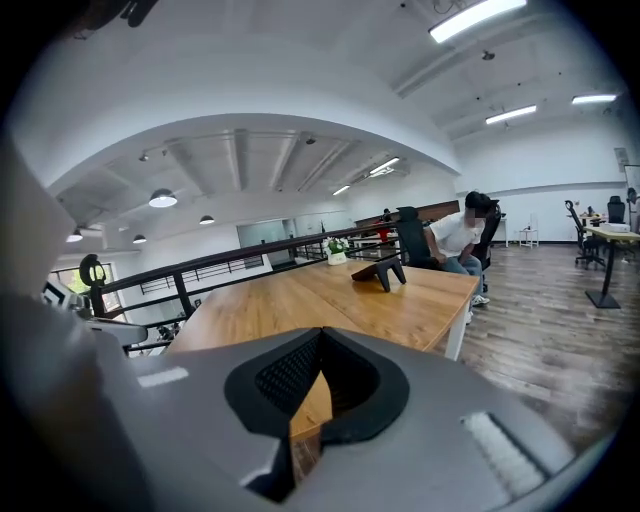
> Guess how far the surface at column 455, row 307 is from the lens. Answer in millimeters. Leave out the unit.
303
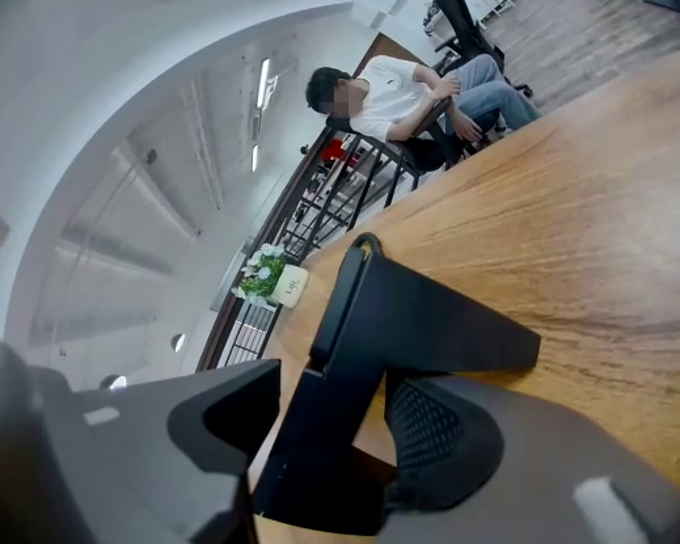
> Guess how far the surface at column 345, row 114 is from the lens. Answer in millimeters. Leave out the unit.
872
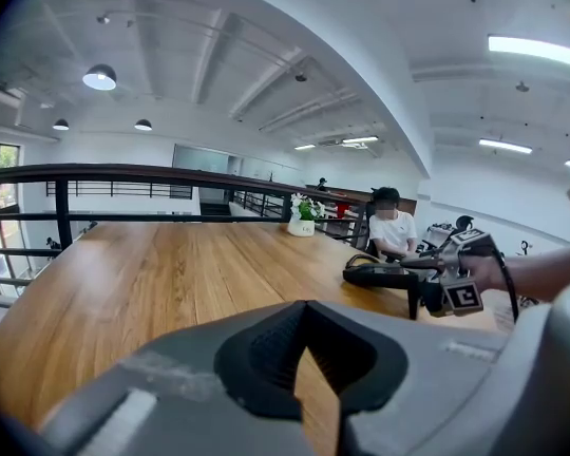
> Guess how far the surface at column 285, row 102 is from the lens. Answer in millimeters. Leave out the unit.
3749
